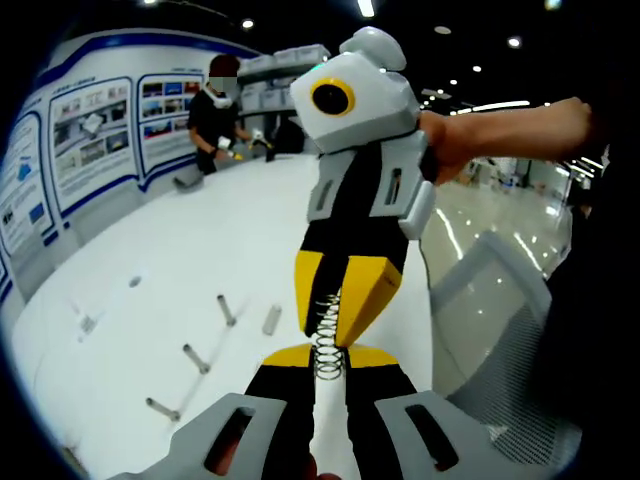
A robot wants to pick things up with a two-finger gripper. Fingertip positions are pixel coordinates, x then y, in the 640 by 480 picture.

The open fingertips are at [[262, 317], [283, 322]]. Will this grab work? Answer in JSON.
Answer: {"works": true}

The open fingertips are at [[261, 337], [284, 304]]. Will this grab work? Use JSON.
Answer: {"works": true}

